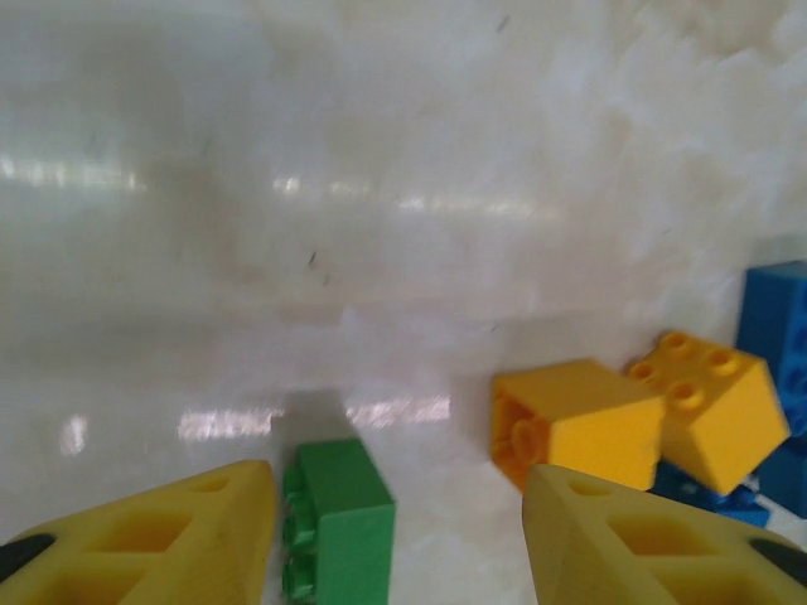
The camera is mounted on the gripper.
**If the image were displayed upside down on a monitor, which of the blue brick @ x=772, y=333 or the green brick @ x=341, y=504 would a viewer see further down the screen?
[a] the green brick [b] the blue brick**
b

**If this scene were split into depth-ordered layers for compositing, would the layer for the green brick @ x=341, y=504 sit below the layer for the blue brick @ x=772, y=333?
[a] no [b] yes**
a

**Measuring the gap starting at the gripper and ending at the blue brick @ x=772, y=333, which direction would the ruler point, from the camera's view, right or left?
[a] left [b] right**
b

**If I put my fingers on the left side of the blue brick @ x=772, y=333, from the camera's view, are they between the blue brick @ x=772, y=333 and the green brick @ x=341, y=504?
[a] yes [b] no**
a

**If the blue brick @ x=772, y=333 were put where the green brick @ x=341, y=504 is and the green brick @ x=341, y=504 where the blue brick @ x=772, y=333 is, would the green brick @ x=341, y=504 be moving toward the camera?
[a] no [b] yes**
a

